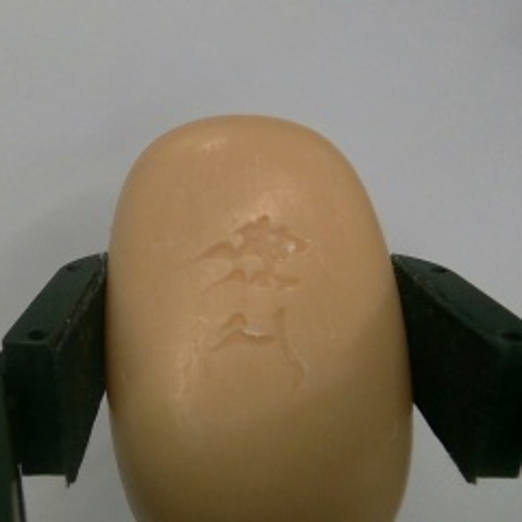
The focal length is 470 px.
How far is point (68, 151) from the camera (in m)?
0.215
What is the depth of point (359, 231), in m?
0.086
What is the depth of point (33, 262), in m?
0.192
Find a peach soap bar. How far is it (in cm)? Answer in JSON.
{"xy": [259, 394], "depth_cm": 7.3}
